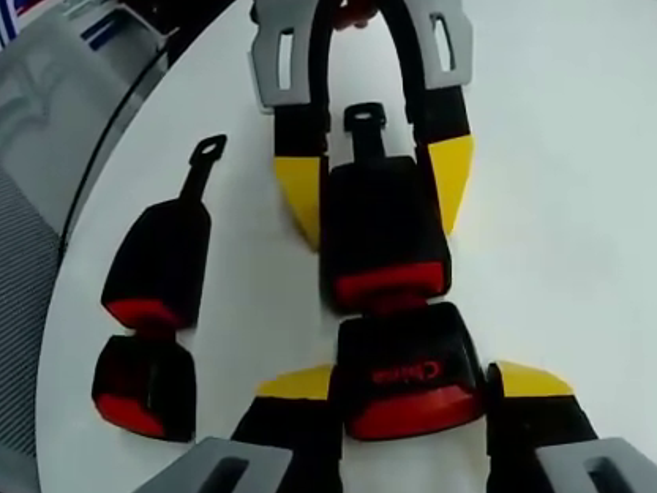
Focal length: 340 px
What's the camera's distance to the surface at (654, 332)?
9 cm
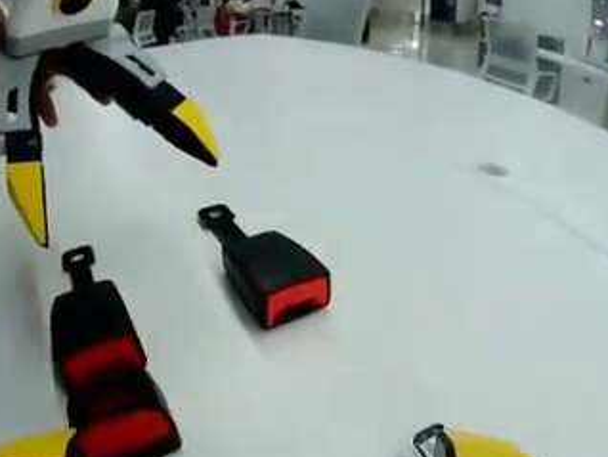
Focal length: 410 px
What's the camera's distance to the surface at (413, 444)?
17 cm
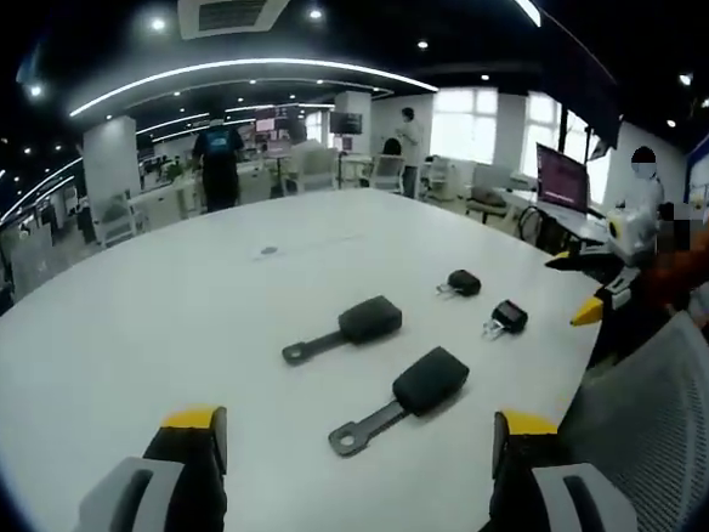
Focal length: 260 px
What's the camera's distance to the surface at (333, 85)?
496 cm
